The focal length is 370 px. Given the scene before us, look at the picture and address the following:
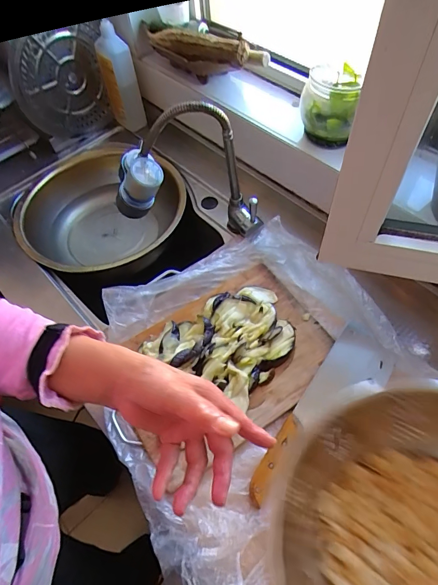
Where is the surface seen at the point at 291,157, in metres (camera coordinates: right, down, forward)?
(0.135, -0.252, 0.698)

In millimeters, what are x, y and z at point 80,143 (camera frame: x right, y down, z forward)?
(-345, -372, 933)

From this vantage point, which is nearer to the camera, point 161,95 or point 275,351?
point 275,351

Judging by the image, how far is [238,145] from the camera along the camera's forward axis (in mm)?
767

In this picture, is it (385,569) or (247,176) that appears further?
(247,176)

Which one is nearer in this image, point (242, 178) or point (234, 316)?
point (234, 316)

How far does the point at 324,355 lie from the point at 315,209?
29.3cm

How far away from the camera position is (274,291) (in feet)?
2.159

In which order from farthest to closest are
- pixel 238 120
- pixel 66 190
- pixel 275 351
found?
pixel 66 190
pixel 238 120
pixel 275 351

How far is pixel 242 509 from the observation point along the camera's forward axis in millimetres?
507

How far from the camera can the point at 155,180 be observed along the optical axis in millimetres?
620

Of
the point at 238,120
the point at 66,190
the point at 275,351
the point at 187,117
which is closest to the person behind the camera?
the point at 275,351

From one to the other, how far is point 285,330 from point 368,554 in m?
0.344

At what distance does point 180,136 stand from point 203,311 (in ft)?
1.540

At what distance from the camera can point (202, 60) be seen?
71.2 centimetres

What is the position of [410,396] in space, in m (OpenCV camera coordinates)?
(0.148, 0.081, 0.290)

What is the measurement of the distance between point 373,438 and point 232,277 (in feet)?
1.279

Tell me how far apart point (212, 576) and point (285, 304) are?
0.391 meters

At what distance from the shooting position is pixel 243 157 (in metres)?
0.784

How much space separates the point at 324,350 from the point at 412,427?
28.6cm

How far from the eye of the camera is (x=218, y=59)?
2.210 feet

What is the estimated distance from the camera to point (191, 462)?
13.94 inches

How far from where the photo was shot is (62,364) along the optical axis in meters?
0.354
